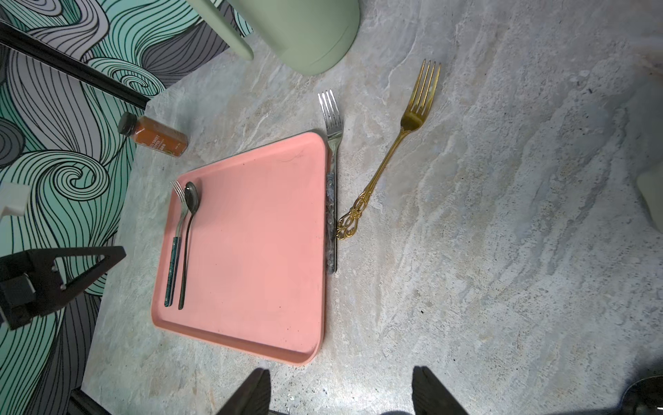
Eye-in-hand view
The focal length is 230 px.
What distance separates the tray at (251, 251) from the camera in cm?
34
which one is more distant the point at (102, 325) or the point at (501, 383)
point at (102, 325)
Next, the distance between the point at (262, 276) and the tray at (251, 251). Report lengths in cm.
4
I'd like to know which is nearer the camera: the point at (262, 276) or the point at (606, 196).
point at (606, 196)
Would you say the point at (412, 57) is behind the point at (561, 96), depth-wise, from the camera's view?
Yes
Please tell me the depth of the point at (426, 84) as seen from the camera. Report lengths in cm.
24
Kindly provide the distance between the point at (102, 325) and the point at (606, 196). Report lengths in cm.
92
